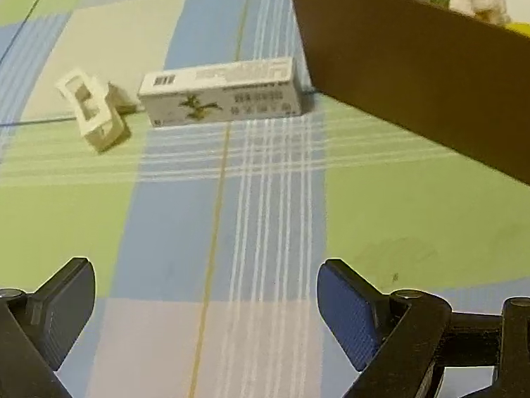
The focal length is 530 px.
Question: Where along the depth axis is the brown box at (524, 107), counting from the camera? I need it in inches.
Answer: 10.4 inches

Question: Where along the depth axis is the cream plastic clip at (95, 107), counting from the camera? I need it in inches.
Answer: 17.8 inches

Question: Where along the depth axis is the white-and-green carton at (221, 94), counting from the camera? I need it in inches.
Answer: 15.9 inches

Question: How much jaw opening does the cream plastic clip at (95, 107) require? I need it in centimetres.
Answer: 4.1 centimetres

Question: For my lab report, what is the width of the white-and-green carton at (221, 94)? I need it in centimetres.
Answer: 4.6 centimetres

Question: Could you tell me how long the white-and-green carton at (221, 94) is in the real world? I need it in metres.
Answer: 0.129 metres

